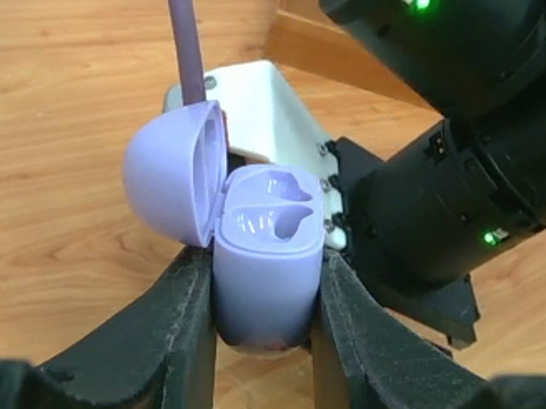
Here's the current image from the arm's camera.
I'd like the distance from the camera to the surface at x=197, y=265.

12.7 cm.

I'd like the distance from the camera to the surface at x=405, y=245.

25.2 cm.

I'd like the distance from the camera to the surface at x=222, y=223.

11.8 cm.

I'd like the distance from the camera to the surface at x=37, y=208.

38.6 cm.

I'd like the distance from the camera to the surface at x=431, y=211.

24.1 cm.

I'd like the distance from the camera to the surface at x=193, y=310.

10.5 cm.

